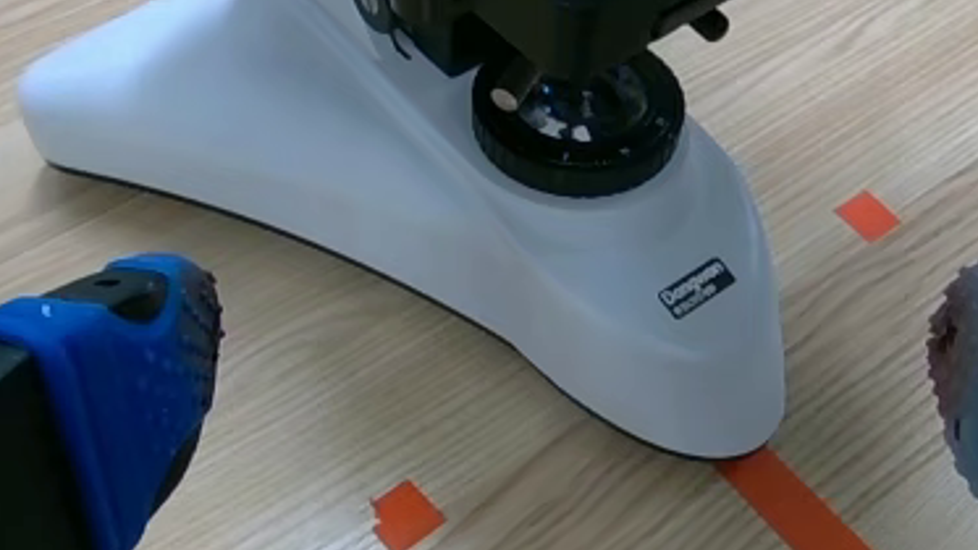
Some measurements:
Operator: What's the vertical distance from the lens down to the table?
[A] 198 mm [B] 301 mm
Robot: [B] 301 mm
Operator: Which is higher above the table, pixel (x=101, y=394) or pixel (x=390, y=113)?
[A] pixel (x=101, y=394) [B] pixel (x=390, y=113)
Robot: [A] pixel (x=101, y=394)
